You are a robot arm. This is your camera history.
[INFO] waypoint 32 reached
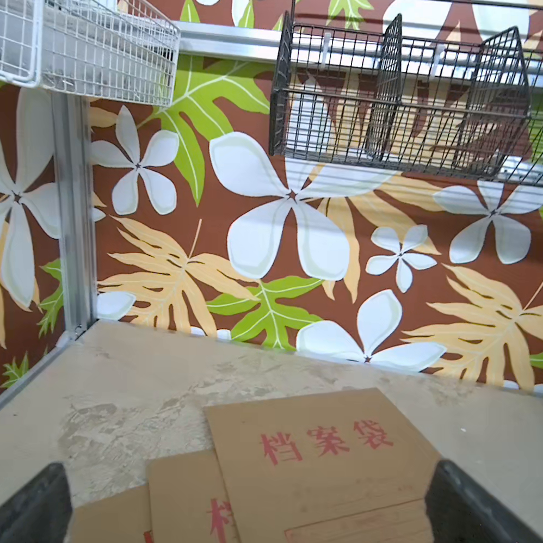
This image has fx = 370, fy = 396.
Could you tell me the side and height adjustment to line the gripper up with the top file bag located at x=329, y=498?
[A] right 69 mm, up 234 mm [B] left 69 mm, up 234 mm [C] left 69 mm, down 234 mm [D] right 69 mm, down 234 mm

[D]

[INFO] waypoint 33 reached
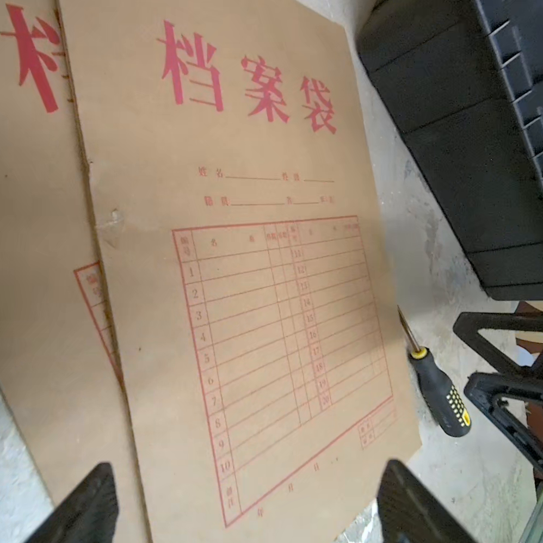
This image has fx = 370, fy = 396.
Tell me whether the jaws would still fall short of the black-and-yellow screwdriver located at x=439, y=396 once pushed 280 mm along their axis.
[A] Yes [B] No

[B]

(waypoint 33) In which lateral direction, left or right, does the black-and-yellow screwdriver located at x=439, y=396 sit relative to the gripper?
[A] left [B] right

[B]

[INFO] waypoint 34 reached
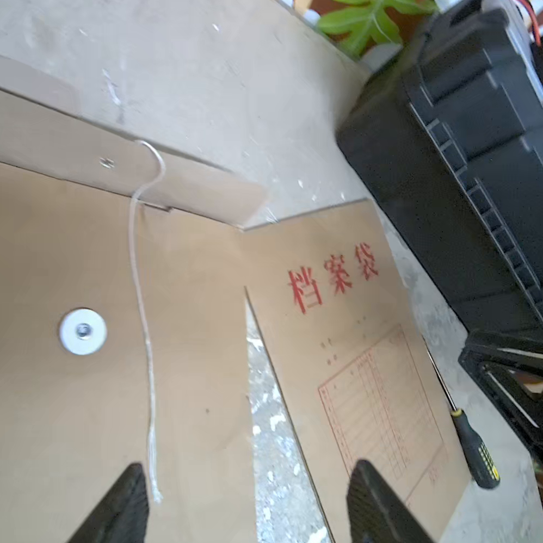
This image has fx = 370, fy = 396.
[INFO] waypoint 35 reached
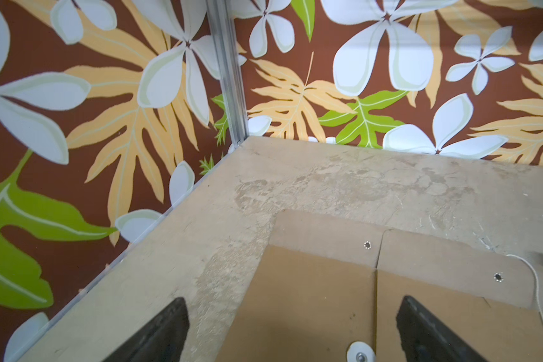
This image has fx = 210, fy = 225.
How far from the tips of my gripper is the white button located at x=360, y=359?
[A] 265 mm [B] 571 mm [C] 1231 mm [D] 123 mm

[D]

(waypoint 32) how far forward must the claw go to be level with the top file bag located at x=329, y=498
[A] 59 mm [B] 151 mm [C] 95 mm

[B]

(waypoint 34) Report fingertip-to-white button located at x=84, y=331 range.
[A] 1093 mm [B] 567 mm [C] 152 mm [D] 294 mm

[C]

